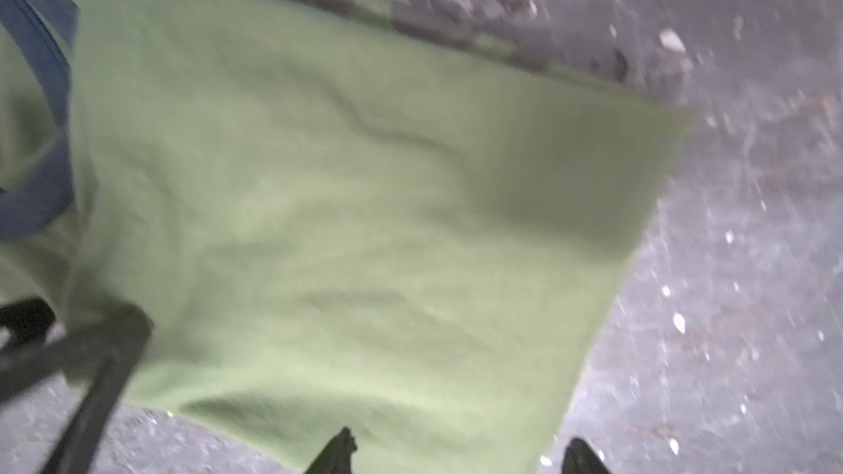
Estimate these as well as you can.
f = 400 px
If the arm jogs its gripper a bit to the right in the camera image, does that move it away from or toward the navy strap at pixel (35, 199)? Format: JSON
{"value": "away from"}
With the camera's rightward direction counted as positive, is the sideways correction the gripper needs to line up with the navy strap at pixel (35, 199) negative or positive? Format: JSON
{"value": "negative"}
